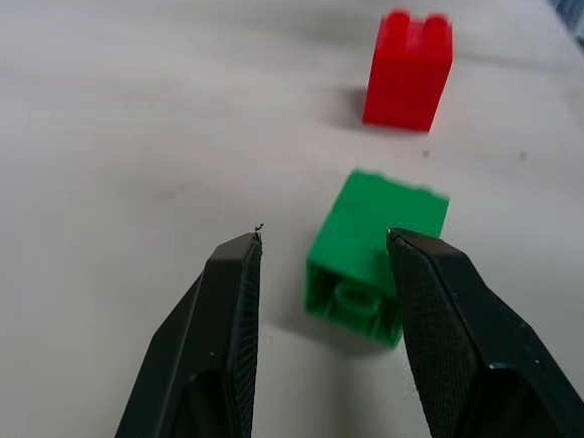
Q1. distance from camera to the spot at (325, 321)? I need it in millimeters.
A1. The spot at (325, 321) sits about 116 millimeters away.

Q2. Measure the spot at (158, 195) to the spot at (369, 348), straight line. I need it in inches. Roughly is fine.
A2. Looks like 4 inches.

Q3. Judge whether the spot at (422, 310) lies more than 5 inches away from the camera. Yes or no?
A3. No.

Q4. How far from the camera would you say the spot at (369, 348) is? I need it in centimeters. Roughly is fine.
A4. Close to 11 centimeters.

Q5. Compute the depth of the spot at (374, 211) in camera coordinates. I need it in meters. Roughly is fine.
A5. About 0.11 meters.

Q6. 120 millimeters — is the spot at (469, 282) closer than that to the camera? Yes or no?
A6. Yes.

